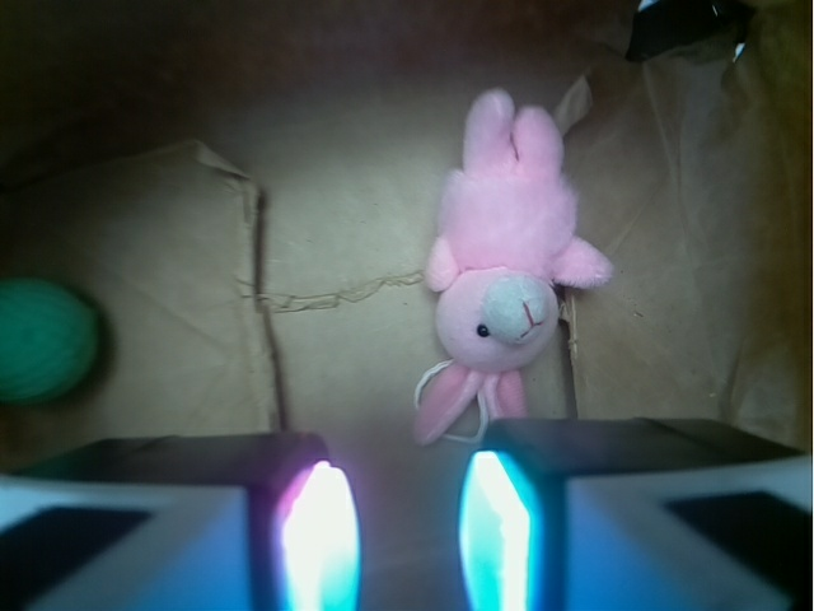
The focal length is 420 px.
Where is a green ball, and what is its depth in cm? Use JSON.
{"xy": [45, 341], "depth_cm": 12.3}
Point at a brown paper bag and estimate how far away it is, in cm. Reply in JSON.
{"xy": [345, 243], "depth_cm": 14.7}
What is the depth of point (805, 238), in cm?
11.5
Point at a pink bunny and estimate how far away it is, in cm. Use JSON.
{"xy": [508, 261], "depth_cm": 11.8}
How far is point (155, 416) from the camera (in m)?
0.143
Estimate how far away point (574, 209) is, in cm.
12.0
